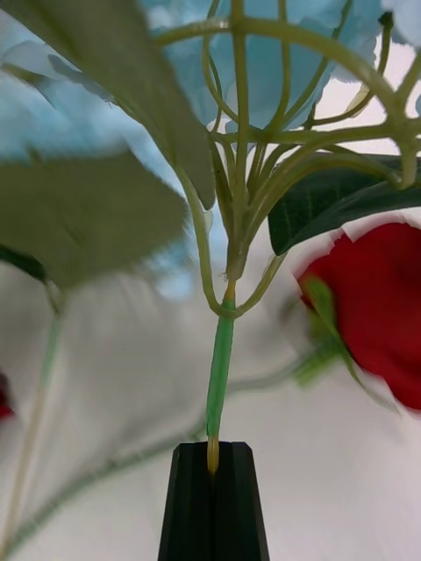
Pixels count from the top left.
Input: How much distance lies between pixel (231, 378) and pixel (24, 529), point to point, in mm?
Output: They're about 157 mm apart.
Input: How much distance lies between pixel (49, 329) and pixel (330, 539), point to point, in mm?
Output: They're about 205 mm apart.
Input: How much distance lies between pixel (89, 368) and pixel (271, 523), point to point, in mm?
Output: They're about 138 mm apart.
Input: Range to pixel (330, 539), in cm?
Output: Roughly 17.4 cm from the viewpoint.
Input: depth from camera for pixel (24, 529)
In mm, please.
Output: Estimated at 208 mm.
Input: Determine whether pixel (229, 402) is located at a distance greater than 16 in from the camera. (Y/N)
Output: N.
